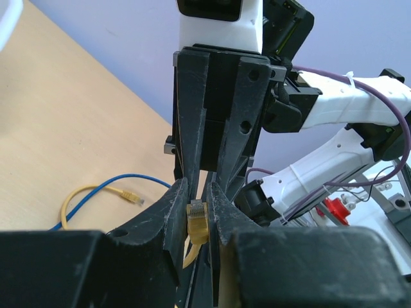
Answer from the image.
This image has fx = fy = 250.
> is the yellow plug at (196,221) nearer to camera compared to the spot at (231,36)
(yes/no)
Yes.
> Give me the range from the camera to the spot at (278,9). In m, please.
0.209 m.
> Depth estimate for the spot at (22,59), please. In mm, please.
467 mm.
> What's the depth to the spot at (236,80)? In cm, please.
16.3 cm.
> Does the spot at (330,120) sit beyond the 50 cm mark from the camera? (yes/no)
No.
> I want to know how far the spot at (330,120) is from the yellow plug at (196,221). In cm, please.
27.2 cm.
